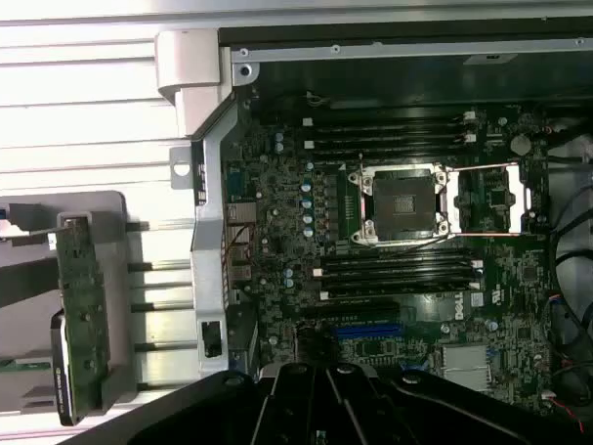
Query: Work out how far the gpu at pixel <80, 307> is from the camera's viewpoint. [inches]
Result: The camera is 12.3 in from the gpu at pixel <80, 307>.
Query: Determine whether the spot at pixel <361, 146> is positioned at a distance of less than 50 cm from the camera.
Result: Yes.
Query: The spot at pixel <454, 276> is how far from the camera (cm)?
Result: It's roughly 35.9 cm from the lens.
